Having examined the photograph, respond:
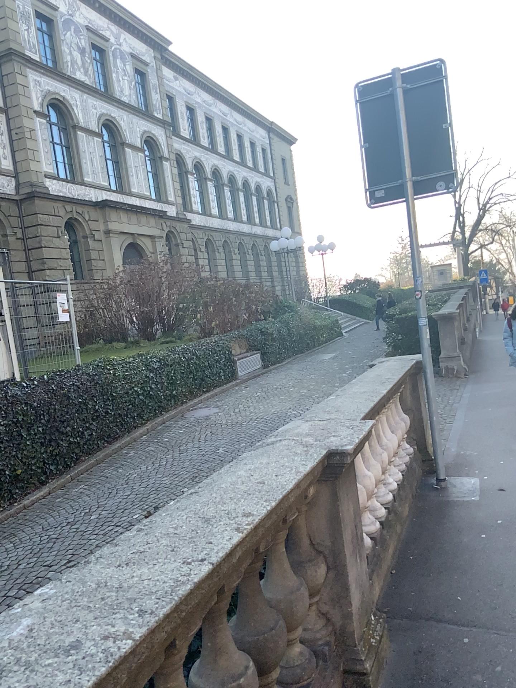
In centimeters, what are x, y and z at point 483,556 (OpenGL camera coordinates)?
(137, -132, -343)

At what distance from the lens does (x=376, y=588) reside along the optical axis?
117 inches

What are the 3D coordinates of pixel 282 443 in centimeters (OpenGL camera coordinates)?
(10, -42, -222)

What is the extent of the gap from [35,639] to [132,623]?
16cm

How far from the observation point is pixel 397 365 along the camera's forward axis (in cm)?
423

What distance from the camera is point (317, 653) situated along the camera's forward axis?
2.19 metres

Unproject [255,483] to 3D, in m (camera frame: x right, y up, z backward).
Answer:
(0.00, -0.46, -1.77)

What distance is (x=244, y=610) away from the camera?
1.77m

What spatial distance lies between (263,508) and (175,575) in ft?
1.43

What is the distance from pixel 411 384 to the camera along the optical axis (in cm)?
478

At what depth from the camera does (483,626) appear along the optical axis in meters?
2.73

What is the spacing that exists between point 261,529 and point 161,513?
316 mm

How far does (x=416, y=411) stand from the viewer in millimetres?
4891

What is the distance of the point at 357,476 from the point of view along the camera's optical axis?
2689 millimetres

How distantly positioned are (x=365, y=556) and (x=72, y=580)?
2.13 metres

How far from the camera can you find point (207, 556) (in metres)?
1.26
